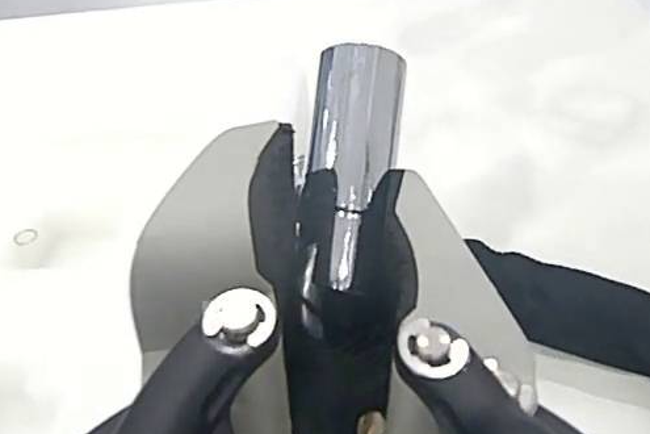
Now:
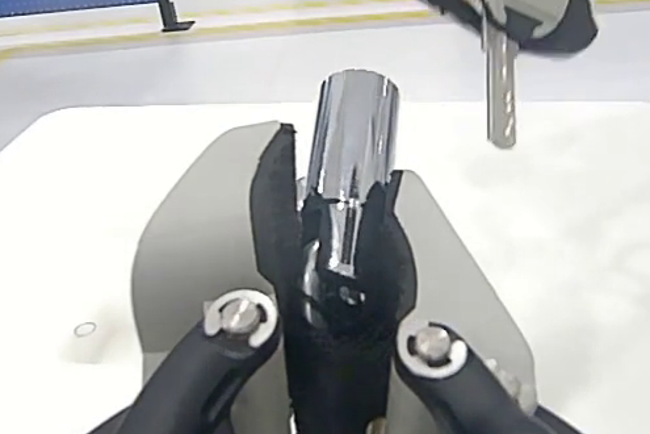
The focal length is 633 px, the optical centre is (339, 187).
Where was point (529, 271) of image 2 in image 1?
[474, 146]
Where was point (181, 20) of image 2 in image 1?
out of view
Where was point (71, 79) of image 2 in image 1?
out of view
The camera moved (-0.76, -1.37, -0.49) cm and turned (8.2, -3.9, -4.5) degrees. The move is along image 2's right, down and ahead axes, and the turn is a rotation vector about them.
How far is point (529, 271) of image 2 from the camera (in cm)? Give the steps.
In image 1: (474, 146)
Lens distortion: small
With the camera's turn undone = (474, 146) rotated by (-8.2, 3.9, 4.5) degrees = (519, 249)
Disparity in y = 249 − 271 = -22 px
Pixels from centre = 249 − 187 = 62 px
Depth = (focal length × move down − pixels from centre × move ahead) / disparity = (633 × (-1.37) − 62 × (-0.49)) / (-22) = (-867.21 − (-30.38)) / (-22) = -836.83 / (-22) = 38.0 cm
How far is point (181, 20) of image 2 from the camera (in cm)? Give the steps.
In image 1: out of view, so can't triangulate
Depth ≈ 325.2 cm
